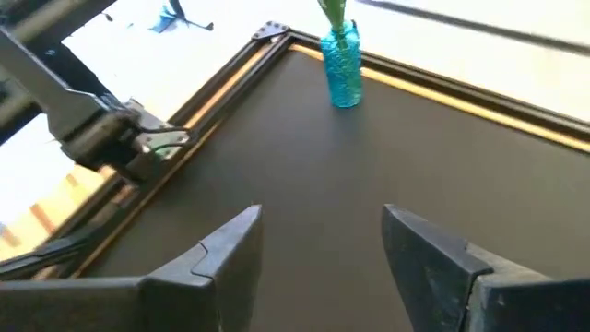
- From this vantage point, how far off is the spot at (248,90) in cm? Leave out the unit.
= 54.7
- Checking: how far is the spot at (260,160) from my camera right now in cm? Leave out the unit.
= 46.6
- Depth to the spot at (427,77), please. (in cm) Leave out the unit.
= 46.7
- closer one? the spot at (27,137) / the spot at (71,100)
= spot at (71,100)
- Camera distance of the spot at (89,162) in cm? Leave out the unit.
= 37.3
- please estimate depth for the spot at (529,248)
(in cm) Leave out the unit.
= 33.4
